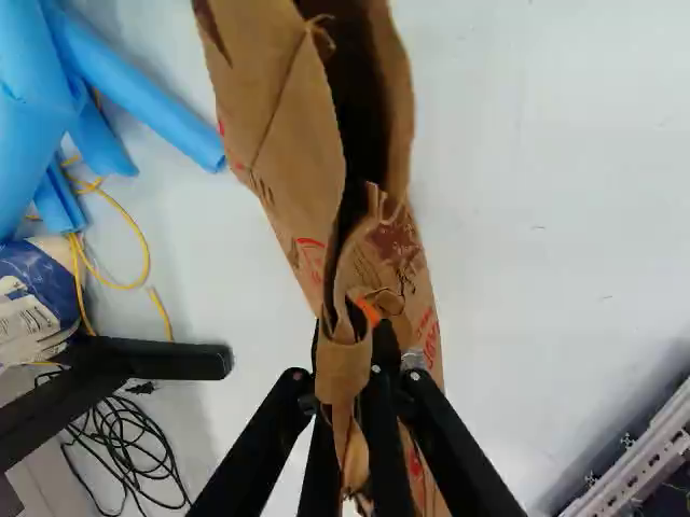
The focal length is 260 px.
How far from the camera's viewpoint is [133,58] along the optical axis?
401mm

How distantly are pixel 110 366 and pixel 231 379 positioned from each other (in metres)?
0.214

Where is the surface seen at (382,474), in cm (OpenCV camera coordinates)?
(0.9, 6.8, 8.5)

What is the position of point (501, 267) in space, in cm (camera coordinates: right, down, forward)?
(23.7, -0.3, 41.4)

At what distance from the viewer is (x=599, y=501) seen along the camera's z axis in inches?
16.39

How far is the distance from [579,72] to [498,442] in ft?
2.055

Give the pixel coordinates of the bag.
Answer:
[286, 173]

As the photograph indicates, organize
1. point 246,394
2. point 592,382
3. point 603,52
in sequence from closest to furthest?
1. point 603,52
2. point 592,382
3. point 246,394

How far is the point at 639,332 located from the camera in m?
0.406

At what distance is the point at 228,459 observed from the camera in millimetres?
90

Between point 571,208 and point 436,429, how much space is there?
0.432m

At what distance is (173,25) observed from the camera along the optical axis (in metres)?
0.386

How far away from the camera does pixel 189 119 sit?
0.369 meters

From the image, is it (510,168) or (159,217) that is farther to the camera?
(159,217)

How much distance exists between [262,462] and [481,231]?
0.411 meters

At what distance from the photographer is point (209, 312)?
51.2 centimetres

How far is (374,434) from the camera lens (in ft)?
0.322

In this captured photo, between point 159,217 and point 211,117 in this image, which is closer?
point 211,117
